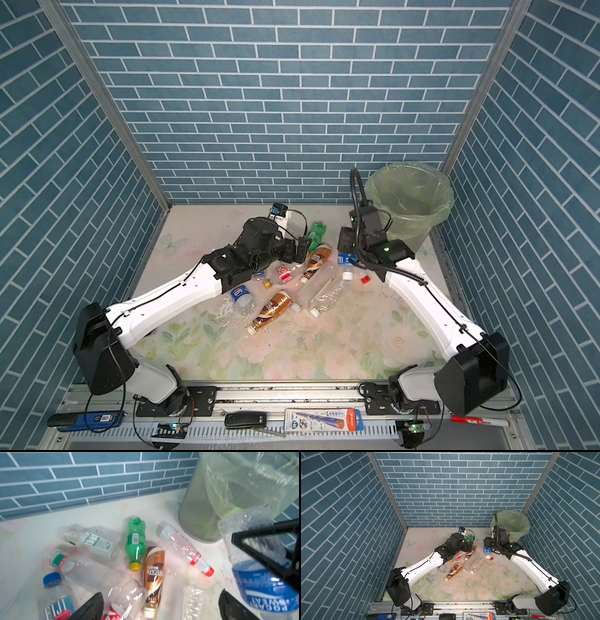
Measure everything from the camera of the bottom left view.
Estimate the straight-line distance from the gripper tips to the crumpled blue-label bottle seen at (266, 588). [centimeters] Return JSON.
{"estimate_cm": 13.4}
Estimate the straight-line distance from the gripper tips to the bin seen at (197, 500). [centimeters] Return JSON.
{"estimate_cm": 33.1}
